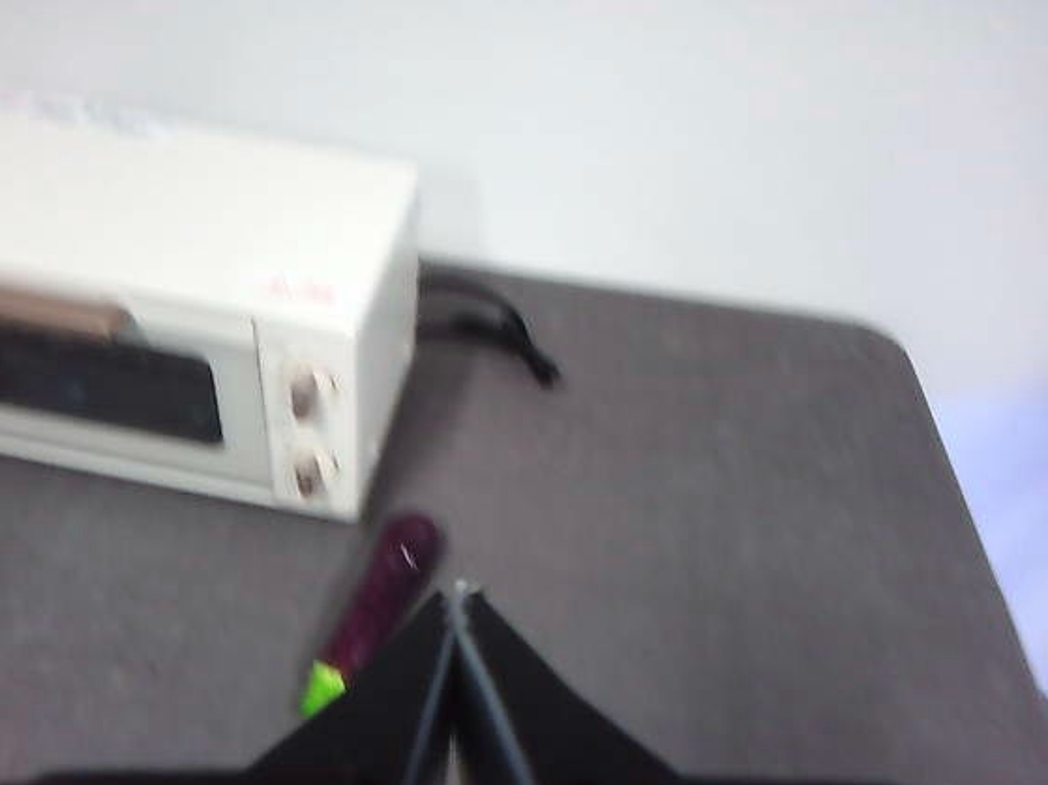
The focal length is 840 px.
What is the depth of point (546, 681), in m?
0.100
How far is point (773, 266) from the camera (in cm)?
89.7
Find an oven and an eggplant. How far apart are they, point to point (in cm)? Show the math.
Oven: pixel (137, 310), depth ≈ 52.7 cm
Eggplant: pixel (375, 604), depth ≈ 57.6 cm
Gap across the image ≈ 24.0 cm
Depth gap = 57.6 - 52.7 = 4.9 cm
Distance = sqrt(gap across the image^2 + depth gap^2) = sqrt(24.0^2 + 4.9^2) = 24.5 cm
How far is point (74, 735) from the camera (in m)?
0.526
